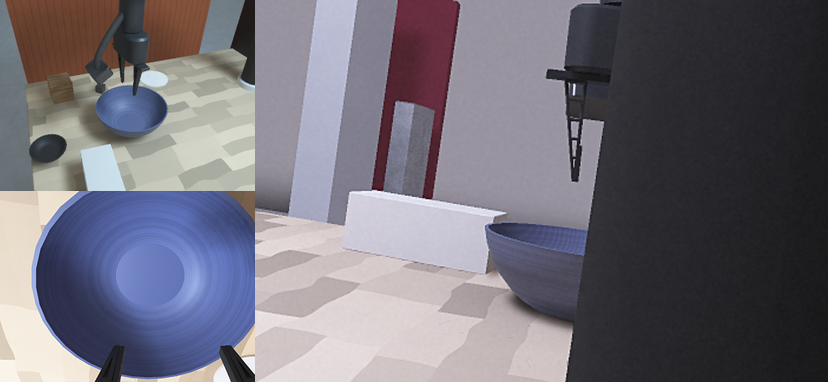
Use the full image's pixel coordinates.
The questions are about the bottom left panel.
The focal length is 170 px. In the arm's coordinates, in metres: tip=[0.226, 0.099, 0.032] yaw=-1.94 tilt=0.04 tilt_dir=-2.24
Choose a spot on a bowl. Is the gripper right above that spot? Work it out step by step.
Bowl: at (150, 275)
Going straight down, the gripper lands at: (158, 271)
Gap right in the image ≈ -0.009 m
Gap up in the image ≈ -0.005 m
Image right, in the arm's axes = (cos(yaw), sin(yaw)) = (cos(-1.94), sin(-1.94)) = (-0.361, -0.933)
Image up, in the arm's axes = (-sin(yaw), cos(yaw)) = (0.933, -0.361)
Move = gap right × image right + gap up × image up = -0.009 × (-0.361, -0.933) + (-0.005) × (0.933, -0.361) = (-0.001, 0.010) m
New position = tip + move = (0.226, 0.099) + (-0.001, 0.010) = (0.225, 0.109) m
Length of the move = √((-0.001)² + 0.010²) = 0.010 m
Lined up (within 0.02 m)? 0.010 < 0.02, so yes
